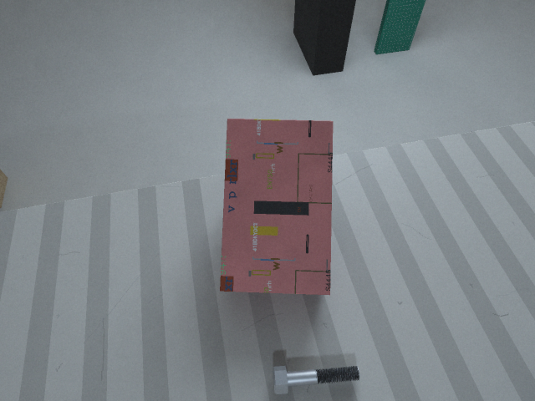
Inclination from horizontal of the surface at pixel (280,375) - 1°
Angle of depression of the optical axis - 55°
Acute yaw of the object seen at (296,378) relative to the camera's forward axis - 86°
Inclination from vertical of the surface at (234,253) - 60°
